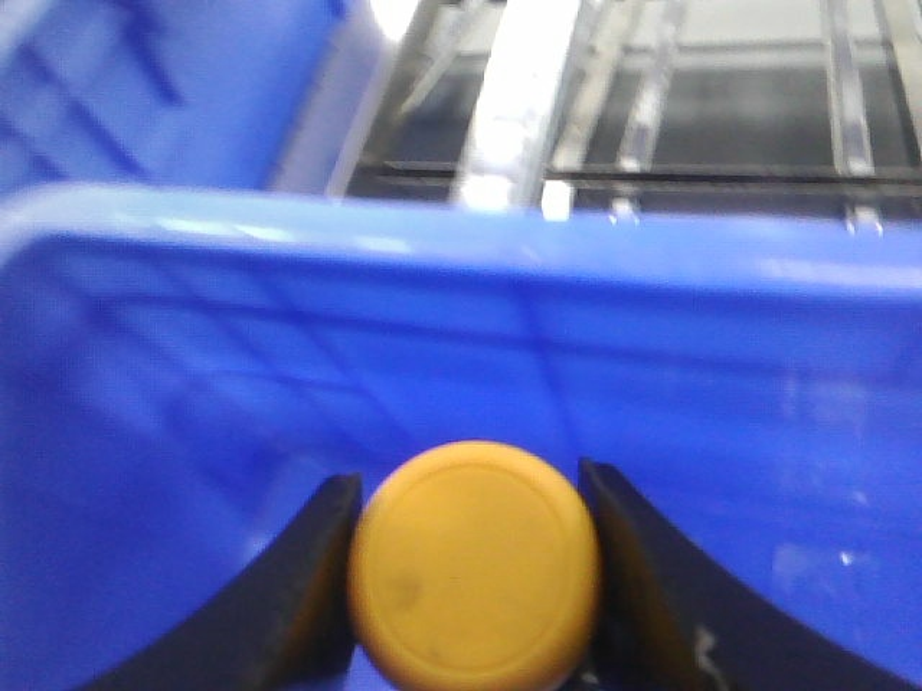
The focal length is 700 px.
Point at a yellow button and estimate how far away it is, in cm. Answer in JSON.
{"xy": [476, 557], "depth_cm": 9.3}
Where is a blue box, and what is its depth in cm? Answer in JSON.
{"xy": [212, 351], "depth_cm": 20.8}
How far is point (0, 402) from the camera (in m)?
0.173
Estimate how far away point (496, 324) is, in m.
0.148
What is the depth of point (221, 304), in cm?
17.5
